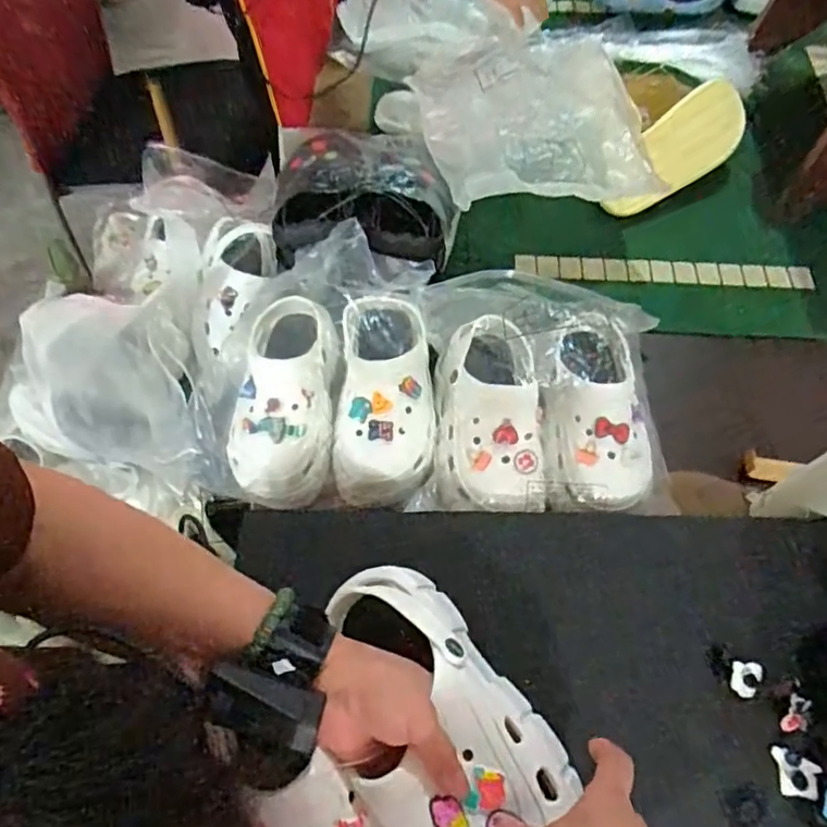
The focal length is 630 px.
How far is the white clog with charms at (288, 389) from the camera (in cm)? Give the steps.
Edge pixels: (293, 294), (273, 509)
True size ≈ 23.7 cm
Size in the image = √((293 - 273)² + (509 - 294)²) = 216 px
Depth = focal length × true size / size in the image = 630 × 23.7 / 216 = 69.1 cm
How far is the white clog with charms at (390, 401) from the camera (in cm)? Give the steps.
Edge pixels: (395, 296), (379, 506)
True size ≈ 23.3 cm
Size in the image = √((395 - 379)² + (506 - 296)²) = 211 px
Depth = focal length × true size / size in the image = 630 × 23.3 / 211 = 69.6 cm
